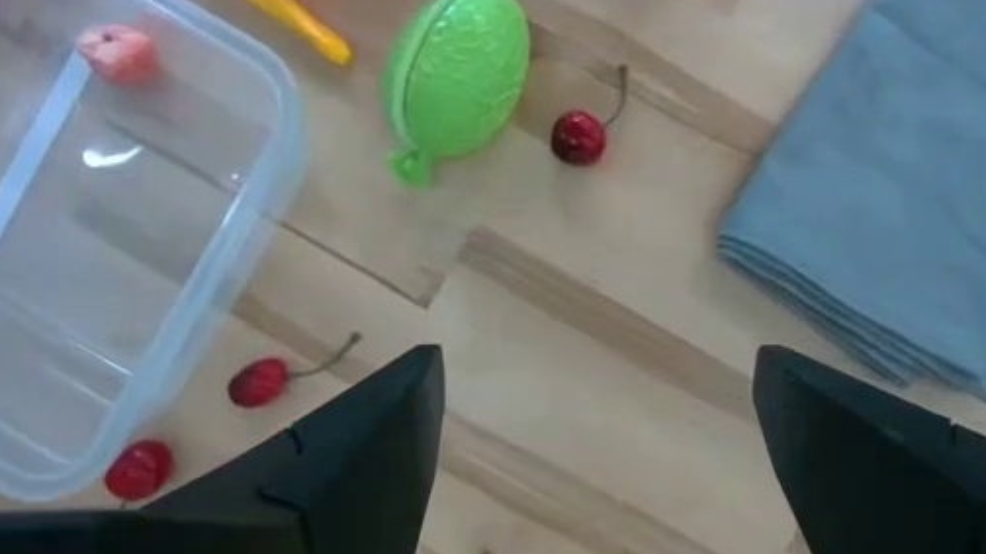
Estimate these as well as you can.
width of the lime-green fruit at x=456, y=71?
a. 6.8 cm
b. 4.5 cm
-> a.
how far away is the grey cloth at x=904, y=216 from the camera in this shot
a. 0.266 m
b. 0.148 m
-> a.
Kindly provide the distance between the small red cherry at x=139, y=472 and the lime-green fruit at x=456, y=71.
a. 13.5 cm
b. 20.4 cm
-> b.
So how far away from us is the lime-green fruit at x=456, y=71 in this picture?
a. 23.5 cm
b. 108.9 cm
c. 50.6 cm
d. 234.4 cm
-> a.
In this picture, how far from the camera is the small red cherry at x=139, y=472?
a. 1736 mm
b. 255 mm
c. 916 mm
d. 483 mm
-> b.
